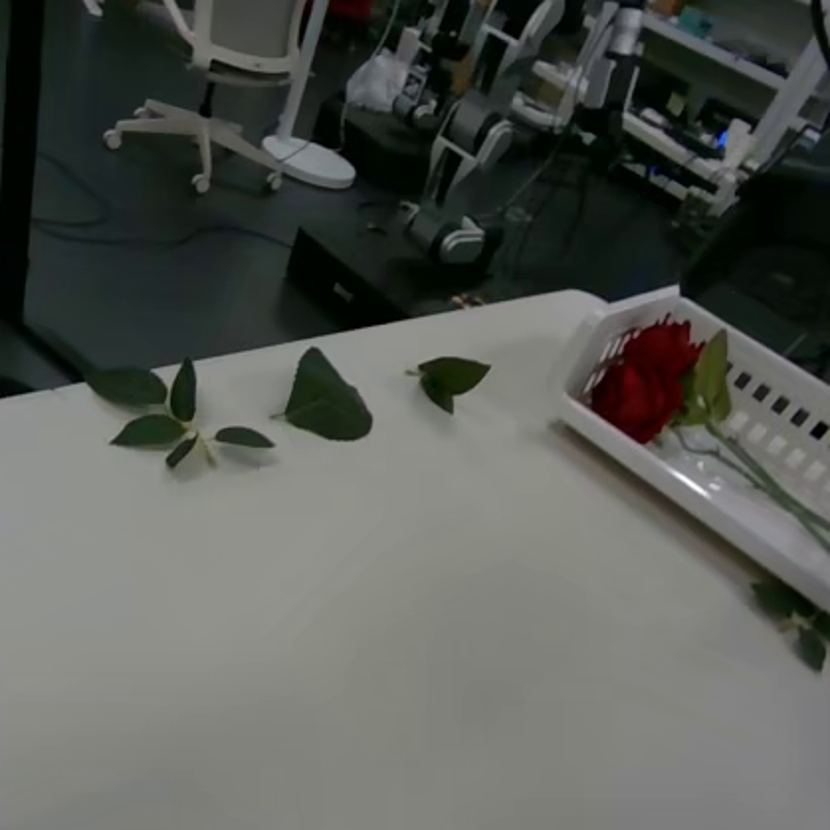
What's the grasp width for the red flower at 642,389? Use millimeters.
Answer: around 86 mm
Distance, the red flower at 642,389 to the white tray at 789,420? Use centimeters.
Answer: around 22.4 cm
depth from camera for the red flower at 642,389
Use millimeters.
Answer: around 797 mm
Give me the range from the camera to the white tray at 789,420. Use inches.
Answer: around 34.9 in
